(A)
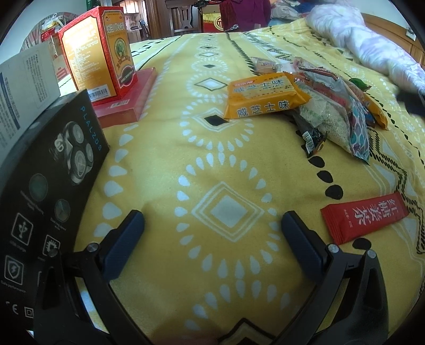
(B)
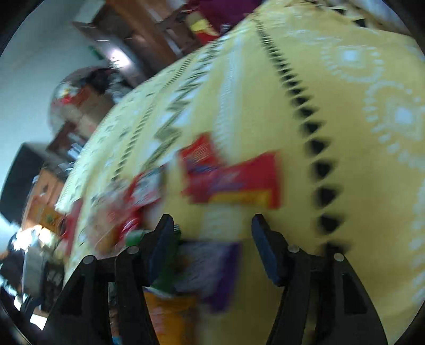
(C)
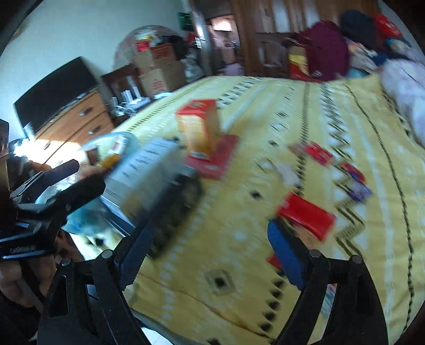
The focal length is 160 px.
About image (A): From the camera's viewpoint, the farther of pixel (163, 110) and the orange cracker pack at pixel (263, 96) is pixel (163, 110).
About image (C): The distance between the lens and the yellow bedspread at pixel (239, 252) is twenty-five centimetres.
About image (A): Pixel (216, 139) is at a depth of fourteen centimetres.
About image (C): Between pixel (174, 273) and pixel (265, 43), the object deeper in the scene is pixel (265, 43).
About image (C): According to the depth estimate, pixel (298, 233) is twenty-five centimetres from the camera.
